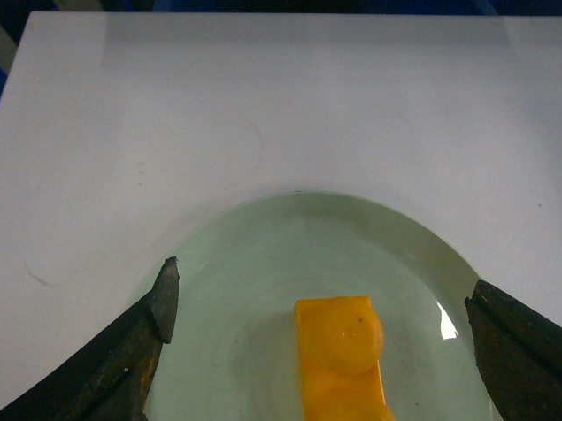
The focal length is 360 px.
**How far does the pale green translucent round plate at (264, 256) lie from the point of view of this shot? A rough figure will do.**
7 in

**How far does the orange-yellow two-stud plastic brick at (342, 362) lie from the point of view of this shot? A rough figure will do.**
5 in

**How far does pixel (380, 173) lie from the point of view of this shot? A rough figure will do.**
9 in

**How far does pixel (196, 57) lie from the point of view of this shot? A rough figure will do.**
10 in

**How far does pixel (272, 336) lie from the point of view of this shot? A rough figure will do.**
7 in

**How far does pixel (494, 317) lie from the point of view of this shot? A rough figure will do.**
3 in

